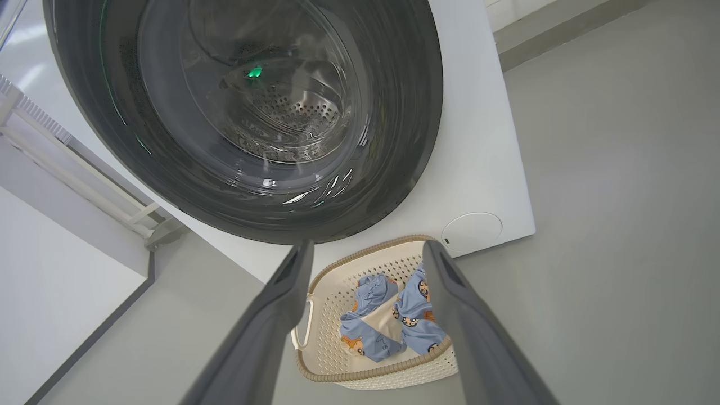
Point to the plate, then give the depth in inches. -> This image doesn't seem to have a plate in it.
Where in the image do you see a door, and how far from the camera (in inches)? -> 393,140, 14.2 inches
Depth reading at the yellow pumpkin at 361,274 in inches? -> I can't find the yellow pumpkin in this picture.
